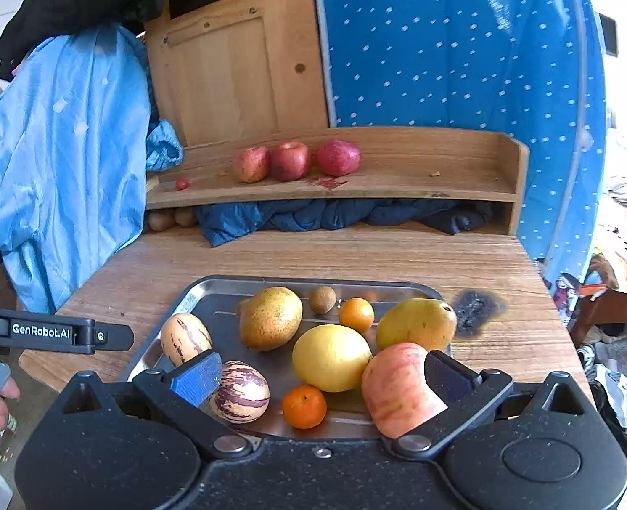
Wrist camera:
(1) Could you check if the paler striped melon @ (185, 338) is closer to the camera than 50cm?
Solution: Yes
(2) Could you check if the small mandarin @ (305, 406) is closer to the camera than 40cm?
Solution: Yes
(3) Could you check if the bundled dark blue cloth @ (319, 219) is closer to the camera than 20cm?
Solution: No
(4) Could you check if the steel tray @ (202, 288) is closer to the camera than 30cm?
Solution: No
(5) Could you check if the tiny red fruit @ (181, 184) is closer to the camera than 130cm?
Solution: Yes
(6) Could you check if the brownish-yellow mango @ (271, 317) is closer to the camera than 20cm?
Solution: No
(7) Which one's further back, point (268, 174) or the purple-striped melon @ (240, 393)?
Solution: Point (268, 174)
